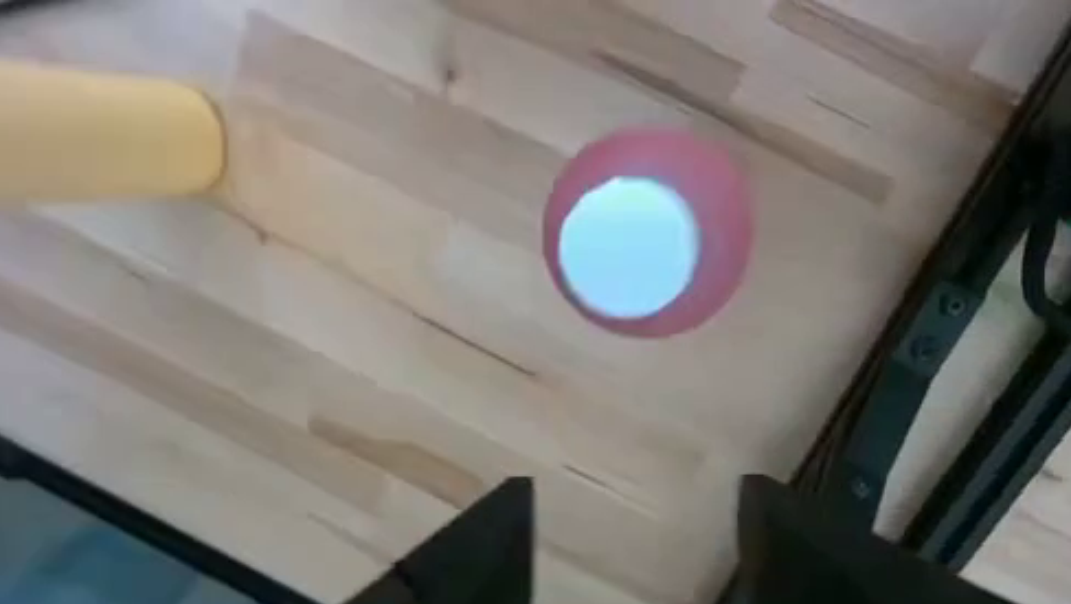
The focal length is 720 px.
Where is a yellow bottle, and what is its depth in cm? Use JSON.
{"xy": [9, 132], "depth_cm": 22.8}
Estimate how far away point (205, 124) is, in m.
0.313
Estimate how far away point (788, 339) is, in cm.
30.0
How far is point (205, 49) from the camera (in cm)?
31.3
